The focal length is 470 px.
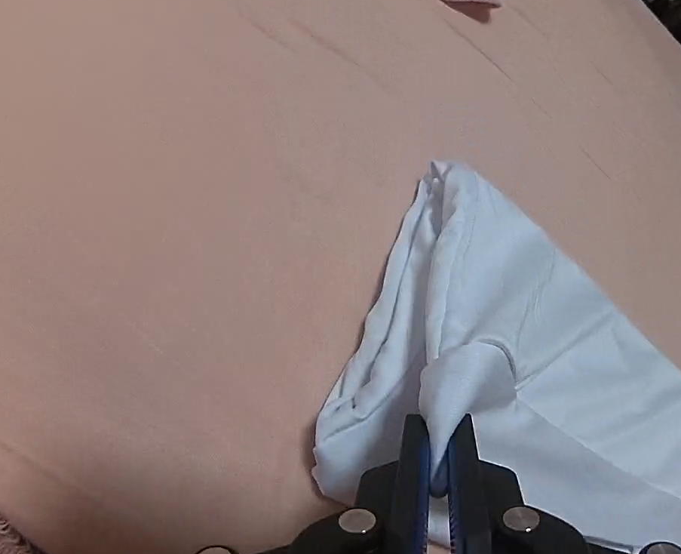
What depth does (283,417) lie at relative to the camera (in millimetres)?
156

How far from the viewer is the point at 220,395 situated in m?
0.149

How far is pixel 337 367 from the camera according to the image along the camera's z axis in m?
0.173

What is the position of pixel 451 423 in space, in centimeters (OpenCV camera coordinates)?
(3.0, 4.1, 12.4)

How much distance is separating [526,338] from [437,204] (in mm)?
76

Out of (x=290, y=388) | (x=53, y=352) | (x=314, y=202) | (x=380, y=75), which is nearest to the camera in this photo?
(x=53, y=352)

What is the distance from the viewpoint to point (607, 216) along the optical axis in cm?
31.9

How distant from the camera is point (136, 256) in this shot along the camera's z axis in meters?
0.154

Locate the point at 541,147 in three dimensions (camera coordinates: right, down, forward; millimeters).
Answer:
(142, -97, 306)

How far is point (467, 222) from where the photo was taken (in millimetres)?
206

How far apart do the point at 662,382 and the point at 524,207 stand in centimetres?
14.9

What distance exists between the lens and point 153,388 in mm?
140

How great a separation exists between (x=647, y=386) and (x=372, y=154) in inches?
8.38

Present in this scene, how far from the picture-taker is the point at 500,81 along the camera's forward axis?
1.033 feet

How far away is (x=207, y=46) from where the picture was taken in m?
0.202

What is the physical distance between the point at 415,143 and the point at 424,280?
0.089 metres

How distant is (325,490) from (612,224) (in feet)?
0.990

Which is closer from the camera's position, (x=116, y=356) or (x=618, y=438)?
(x=116, y=356)

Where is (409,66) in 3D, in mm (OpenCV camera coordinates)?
(37, -131, 267)

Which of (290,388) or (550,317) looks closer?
(290,388)

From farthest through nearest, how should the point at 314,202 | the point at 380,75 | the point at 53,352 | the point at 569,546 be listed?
the point at 380,75
the point at 314,202
the point at 53,352
the point at 569,546

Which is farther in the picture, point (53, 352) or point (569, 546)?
point (53, 352)

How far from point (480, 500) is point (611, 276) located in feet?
0.866
